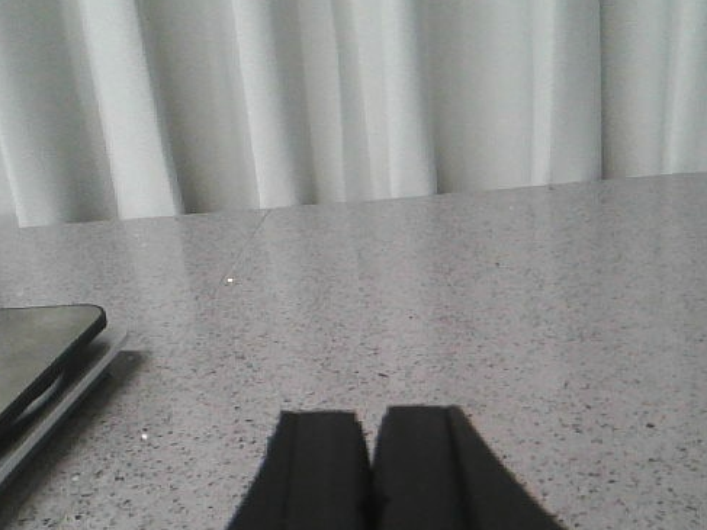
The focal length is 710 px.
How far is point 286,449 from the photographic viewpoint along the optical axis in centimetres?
9.6

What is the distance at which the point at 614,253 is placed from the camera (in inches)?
19.56

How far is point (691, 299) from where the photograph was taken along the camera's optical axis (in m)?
0.414

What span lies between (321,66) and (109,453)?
0.472 m

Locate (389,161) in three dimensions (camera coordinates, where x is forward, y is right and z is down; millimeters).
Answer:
(702, 36, -101)

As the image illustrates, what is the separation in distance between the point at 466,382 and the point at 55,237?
1.586ft

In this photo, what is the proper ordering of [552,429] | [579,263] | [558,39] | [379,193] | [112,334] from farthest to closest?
[379,193] → [558,39] → [579,263] → [112,334] → [552,429]

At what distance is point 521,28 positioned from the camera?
2.182 feet

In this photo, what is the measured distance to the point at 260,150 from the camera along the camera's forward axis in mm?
704

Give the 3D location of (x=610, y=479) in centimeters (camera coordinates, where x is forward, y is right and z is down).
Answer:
(27.1, 9.7, 8.1)

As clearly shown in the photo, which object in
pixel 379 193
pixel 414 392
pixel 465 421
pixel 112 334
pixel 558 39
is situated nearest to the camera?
pixel 465 421

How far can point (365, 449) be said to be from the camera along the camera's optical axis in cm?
9.9

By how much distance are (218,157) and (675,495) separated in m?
0.575

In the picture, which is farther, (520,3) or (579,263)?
(520,3)

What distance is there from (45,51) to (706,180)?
0.631 metres

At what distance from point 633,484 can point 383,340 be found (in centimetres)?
16.5

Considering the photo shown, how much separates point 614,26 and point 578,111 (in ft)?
0.265

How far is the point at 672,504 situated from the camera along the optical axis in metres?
0.255

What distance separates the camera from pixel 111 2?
0.656m

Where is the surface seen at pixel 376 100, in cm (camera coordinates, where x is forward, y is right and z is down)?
(69.4, 2.3, -15.9)

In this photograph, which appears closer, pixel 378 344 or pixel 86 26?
pixel 378 344

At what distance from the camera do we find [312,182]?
0.729 m

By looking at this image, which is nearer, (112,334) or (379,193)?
(112,334)
